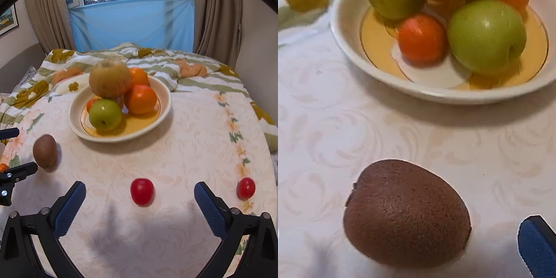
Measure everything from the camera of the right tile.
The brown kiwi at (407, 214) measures 63 millimeters across.
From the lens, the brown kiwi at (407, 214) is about 127 millimeters away.
